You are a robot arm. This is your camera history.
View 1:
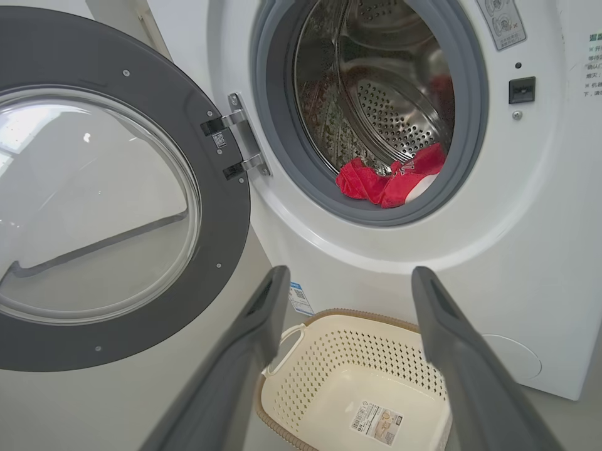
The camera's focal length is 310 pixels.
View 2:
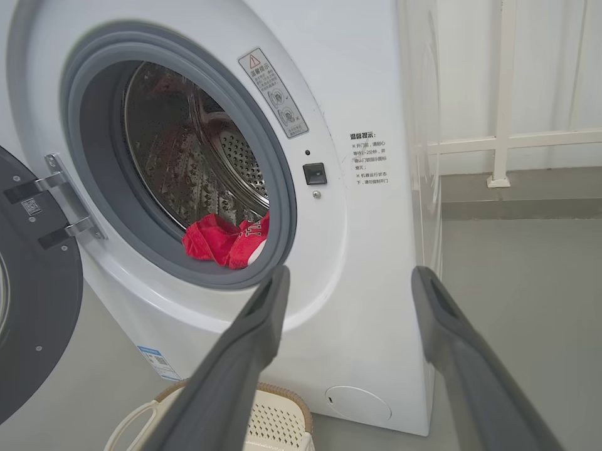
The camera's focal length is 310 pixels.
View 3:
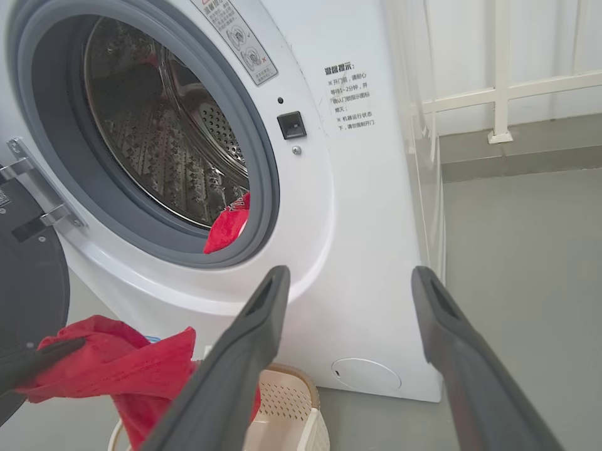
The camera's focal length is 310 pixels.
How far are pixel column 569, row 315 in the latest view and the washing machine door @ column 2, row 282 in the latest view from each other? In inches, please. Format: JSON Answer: {"result_in": 32.4}
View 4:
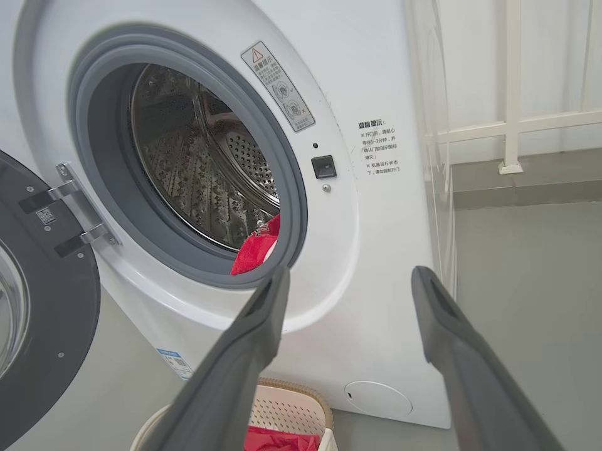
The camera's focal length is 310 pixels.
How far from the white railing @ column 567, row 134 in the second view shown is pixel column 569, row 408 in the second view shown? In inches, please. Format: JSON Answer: {"result_in": 28.2}
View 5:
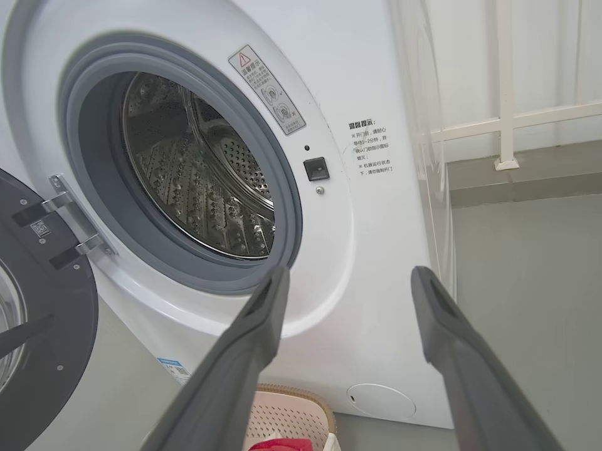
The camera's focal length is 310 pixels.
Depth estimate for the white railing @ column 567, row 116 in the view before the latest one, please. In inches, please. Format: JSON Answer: {"result_in": 28.9}
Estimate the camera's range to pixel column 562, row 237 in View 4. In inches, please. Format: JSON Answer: {"result_in": 26.5}
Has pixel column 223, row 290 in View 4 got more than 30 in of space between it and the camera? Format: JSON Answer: {"result": false}
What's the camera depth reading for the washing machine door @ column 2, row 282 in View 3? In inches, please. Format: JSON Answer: {"result_in": 16.0}
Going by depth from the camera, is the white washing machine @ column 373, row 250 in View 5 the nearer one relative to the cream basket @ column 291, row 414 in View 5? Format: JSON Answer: {"result": true}
